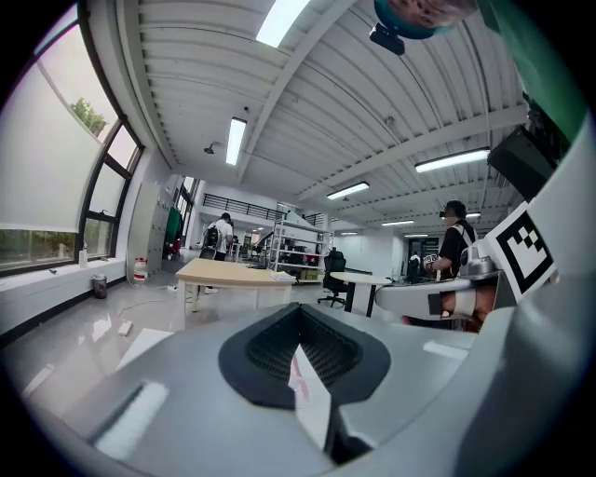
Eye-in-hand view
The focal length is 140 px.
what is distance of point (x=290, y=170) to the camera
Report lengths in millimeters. Estimated at 3110 millimeters.
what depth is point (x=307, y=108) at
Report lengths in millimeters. Its depth is about 1462 millimeters.
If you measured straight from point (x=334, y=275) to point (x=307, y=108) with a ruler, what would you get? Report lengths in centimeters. Roughly 242.9 centimeters.
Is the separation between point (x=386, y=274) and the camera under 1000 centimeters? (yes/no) yes
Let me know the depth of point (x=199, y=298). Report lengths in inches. Its depth is about 76.7 inches.
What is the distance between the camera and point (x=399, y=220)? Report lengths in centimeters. Close to 411.7 centimeters.
